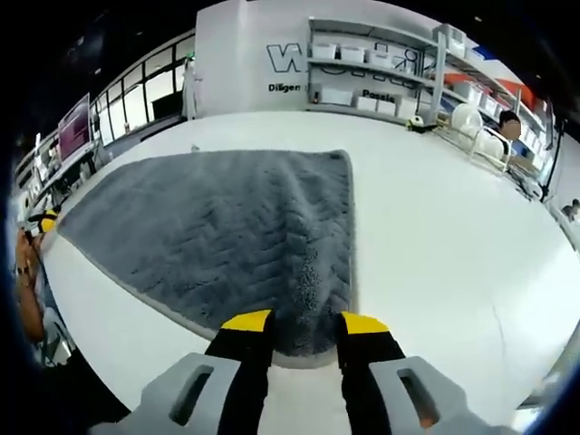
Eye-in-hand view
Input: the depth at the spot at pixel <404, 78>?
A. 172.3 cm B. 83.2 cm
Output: A. 172.3 cm
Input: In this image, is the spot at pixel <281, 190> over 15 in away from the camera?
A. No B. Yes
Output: A. No
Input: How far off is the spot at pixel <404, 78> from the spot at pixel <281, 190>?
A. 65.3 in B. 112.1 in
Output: B. 112.1 in
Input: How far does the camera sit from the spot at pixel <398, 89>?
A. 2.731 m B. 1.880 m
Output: B. 1.880 m
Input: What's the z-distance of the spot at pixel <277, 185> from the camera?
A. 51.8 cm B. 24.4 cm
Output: B. 24.4 cm
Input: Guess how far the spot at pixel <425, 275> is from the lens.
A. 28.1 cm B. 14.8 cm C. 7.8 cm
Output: B. 14.8 cm
